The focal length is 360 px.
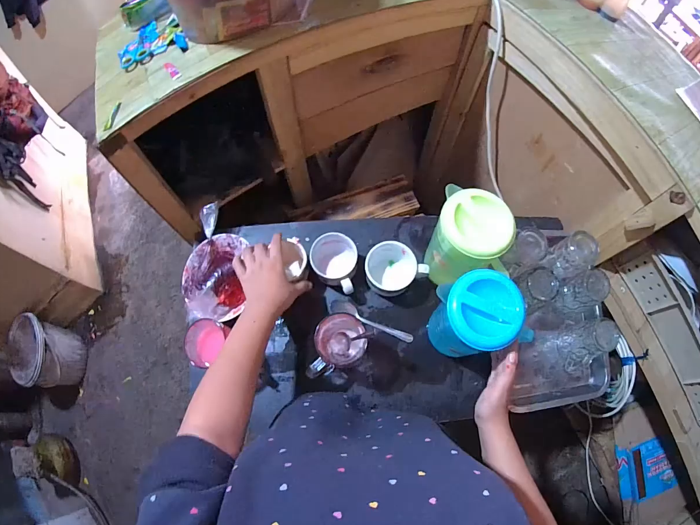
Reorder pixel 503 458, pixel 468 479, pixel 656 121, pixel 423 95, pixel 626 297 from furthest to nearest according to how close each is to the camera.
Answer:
pixel 423 95
pixel 626 297
pixel 656 121
pixel 503 458
pixel 468 479

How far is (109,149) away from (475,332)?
2.020ft

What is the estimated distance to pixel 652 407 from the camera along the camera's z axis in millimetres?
883

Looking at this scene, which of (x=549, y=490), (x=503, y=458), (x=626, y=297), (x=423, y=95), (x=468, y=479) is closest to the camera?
(x=468, y=479)

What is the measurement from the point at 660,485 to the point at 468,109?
1504 mm

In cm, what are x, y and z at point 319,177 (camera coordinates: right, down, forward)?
(-8.6, -23.1, 96.3)

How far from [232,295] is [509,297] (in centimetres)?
45.5

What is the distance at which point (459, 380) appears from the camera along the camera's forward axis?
1.944ft

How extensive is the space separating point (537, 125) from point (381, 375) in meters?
0.626

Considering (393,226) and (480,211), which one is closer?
(480,211)

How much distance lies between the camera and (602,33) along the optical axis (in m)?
0.516

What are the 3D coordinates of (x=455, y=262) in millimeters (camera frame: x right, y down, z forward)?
(154, -1, 510)

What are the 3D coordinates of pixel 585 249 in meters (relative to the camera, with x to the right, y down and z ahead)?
(0.422, -0.032, 0.548)

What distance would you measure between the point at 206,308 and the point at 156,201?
242 mm

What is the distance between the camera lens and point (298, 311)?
0.734m

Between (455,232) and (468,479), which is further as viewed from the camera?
(455,232)

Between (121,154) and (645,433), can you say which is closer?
(121,154)

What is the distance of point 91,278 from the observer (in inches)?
51.94

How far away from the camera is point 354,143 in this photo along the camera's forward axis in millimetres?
952

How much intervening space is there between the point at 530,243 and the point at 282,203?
25.49 inches

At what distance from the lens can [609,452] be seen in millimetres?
915

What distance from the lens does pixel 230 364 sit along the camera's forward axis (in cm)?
39.4

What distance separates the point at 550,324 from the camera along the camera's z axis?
0.617m
